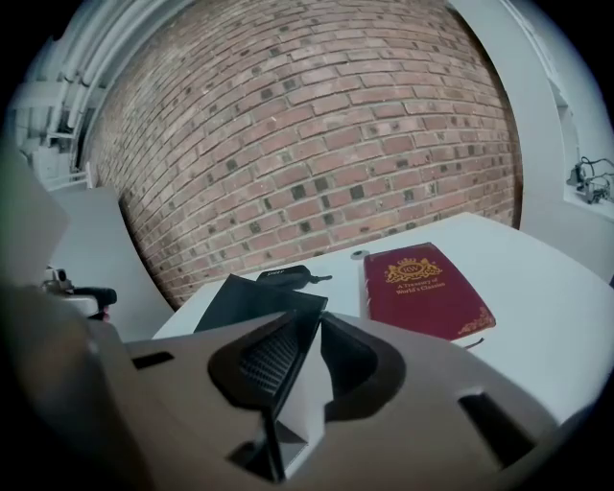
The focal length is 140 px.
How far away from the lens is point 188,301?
500mm

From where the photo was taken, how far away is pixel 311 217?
0.477 meters

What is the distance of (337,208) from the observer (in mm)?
461

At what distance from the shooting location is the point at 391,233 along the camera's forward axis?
0.478 metres

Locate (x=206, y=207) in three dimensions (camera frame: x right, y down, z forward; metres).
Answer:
(-0.401, -0.129, 0.484)

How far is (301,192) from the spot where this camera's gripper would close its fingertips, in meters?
0.402

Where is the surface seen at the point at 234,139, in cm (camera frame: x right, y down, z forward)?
(-25.2, -33.9, 39.2)

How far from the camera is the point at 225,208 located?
1.580 feet

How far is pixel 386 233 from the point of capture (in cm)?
47.9

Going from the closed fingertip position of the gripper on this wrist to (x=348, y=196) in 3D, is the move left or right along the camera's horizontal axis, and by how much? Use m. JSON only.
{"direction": "right", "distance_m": 0.131}

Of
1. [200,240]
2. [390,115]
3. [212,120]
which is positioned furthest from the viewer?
[200,240]

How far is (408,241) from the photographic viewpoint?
0.396 meters

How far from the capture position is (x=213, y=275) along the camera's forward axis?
601 millimetres

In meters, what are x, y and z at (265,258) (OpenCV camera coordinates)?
(-0.174, 0.069, 0.545)

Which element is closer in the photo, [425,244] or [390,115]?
[425,244]

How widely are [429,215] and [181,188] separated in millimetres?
974

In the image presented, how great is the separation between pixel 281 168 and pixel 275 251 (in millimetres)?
294

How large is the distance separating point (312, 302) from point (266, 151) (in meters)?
0.466

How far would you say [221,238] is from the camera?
1.730 feet

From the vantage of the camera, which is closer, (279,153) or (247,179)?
(279,153)

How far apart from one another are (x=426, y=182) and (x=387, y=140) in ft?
0.656

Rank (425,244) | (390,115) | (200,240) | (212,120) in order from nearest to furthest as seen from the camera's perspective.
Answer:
1. (425,244)
2. (390,115)
3. (212,120)
4. (200,240)

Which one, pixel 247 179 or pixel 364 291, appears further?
pixel 247 179

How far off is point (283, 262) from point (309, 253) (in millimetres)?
108

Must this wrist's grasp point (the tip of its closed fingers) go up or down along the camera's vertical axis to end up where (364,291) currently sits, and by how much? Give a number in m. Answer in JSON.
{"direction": "down", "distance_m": 0.053}

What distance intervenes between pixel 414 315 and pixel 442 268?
0.365ft

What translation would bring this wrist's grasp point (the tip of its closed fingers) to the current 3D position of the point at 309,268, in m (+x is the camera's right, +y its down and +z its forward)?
(0.005, 0.037, 0.346)
